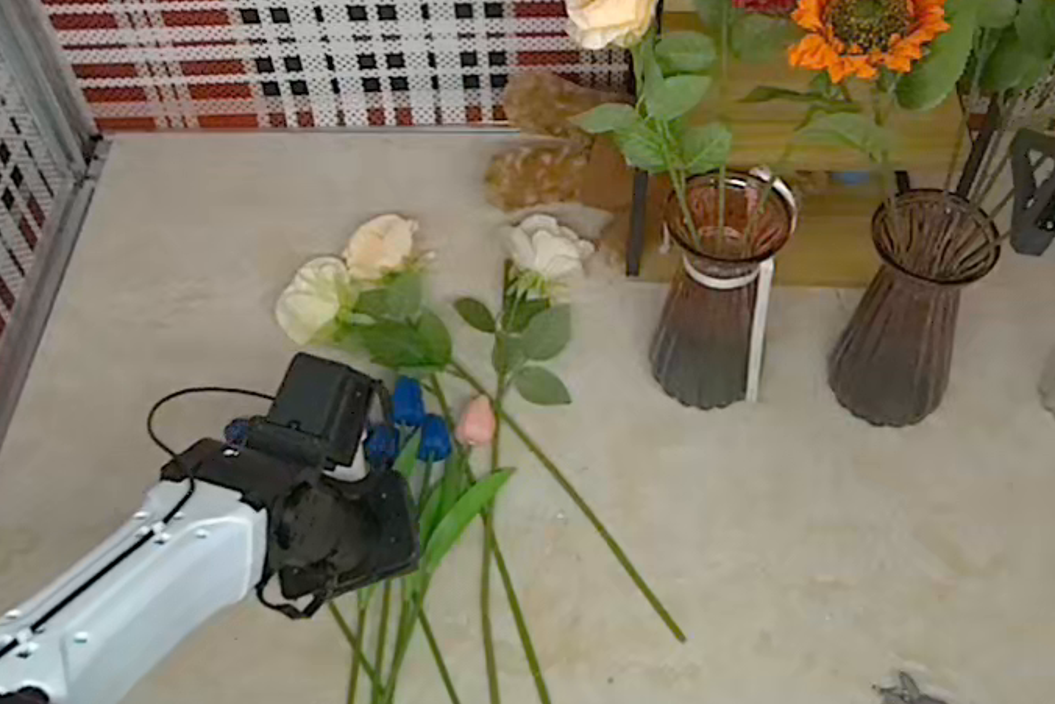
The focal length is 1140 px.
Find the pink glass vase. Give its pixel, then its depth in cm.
(724, 228), 93.5 cm
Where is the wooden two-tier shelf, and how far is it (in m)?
(813, 39), 0.706 m
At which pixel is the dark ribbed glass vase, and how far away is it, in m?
(891, 362), 0.957 m
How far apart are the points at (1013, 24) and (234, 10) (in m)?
0.763
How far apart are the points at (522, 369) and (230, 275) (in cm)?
31.5
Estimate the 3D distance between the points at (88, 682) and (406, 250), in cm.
64.0
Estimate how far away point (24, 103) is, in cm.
118.5
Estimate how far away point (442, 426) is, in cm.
99.9
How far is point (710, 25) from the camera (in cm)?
85.4
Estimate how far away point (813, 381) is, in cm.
104.6
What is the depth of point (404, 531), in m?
0.795
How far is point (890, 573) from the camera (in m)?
0.929
